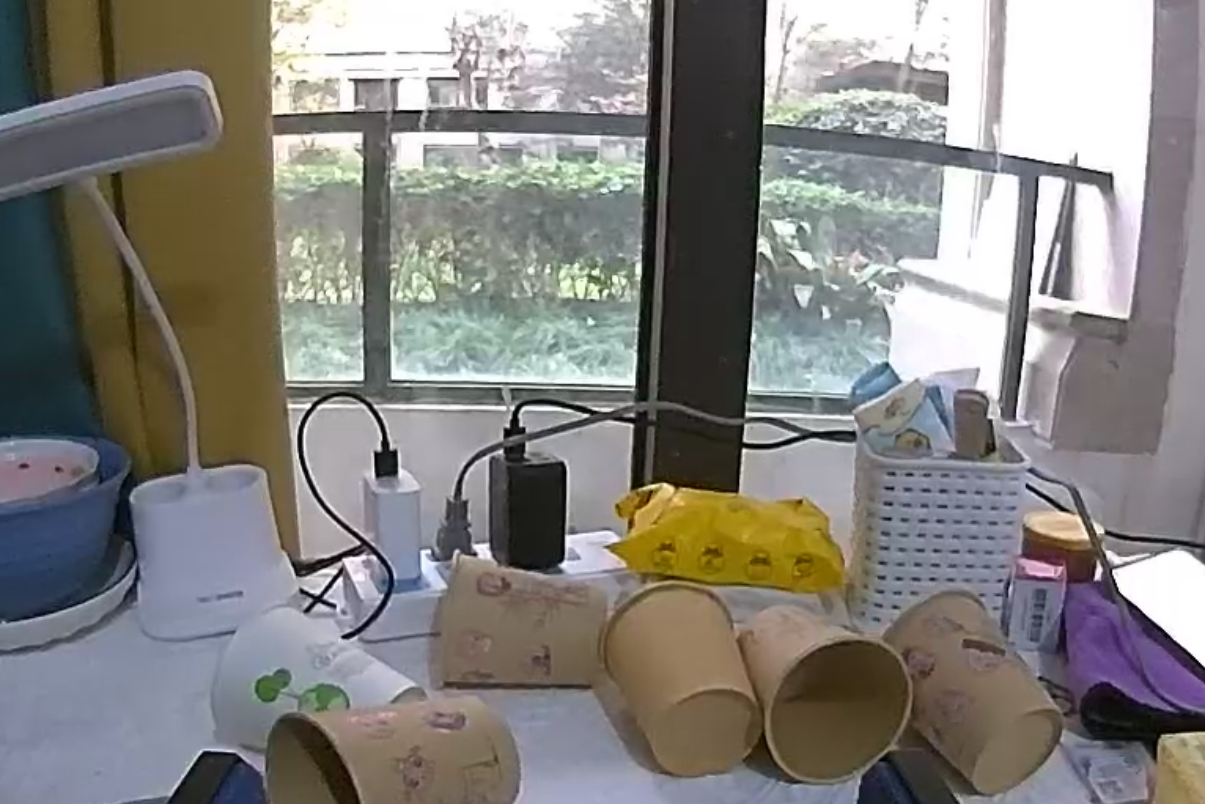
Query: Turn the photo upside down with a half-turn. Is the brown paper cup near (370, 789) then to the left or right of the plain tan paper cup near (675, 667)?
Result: Right.
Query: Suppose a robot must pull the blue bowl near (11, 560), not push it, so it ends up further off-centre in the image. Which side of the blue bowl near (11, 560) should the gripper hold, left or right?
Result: Left.
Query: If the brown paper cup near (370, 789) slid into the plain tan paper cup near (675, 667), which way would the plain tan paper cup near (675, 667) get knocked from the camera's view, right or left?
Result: Right.
